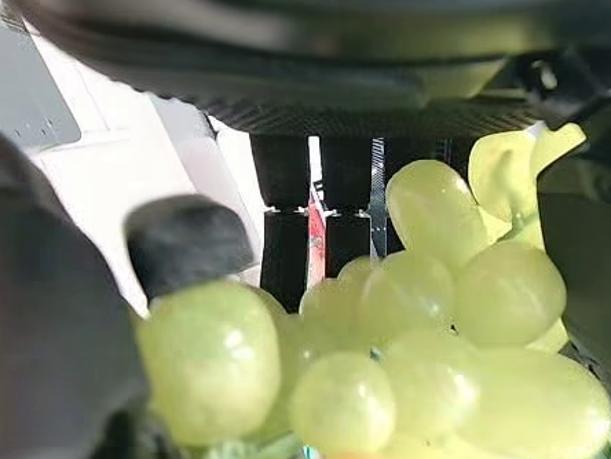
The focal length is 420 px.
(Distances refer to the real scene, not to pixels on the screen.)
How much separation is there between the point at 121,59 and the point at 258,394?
5.2cm

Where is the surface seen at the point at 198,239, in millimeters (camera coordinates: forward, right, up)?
(64, -15, -1)

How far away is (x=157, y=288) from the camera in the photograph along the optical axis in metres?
0.07

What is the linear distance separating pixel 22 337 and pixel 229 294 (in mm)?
29

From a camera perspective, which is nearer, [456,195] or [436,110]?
[436,110]

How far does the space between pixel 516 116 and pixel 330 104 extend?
1.19 inches

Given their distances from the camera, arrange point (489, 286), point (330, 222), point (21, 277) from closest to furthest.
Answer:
point (21, 277), point (489, 286), point (330, 222)

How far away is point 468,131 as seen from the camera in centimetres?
7.5

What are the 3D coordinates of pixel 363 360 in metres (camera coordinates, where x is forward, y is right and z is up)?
(0.069, 0.010, -0.022)

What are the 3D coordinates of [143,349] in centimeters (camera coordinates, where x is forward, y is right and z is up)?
(6.4, -2.3, -1.7)

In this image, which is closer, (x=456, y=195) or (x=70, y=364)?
(x=70, y=364)

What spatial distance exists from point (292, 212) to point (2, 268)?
10.1 centimetres

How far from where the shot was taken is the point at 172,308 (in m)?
0.07

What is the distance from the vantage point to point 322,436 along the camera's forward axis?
0.210ft

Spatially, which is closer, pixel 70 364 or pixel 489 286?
pixel 70 364

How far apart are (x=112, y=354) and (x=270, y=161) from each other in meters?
0.08

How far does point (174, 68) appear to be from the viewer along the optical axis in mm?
60

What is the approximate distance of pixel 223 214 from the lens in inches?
2.71

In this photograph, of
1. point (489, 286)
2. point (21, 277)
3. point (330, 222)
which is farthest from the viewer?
point (330, 222)

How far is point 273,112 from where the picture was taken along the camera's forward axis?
7.4 cm

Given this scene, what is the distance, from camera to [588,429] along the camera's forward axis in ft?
0.20

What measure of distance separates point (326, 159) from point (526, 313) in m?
0.07

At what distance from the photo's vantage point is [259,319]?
0.07m
